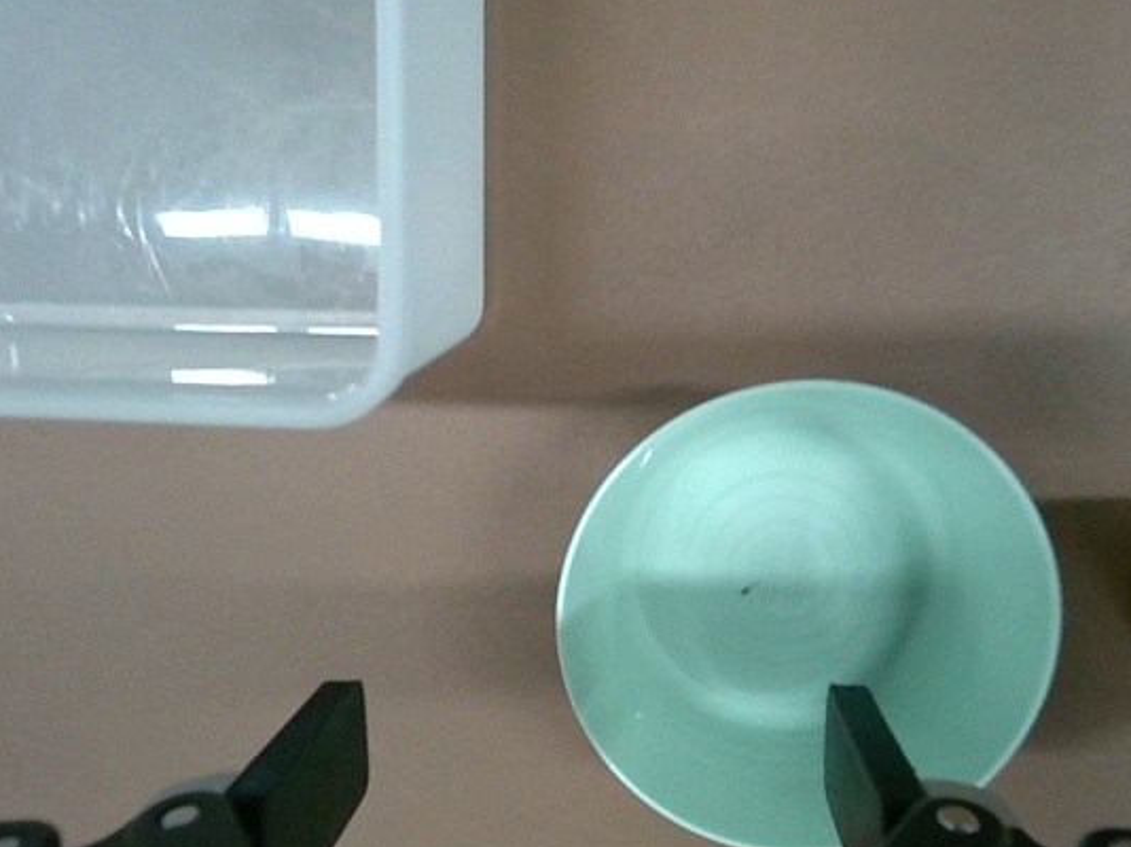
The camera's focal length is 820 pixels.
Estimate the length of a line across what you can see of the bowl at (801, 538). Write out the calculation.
Actual span ≈ 12.1 cm
Opposite edges: (579, 716), (1033, 505)
Apparent span = sqrt((1033 - 579)^2 + (716 - 505)^2) = 501 px
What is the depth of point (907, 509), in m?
0.234
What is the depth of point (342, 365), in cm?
22.1
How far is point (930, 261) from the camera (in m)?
0.226
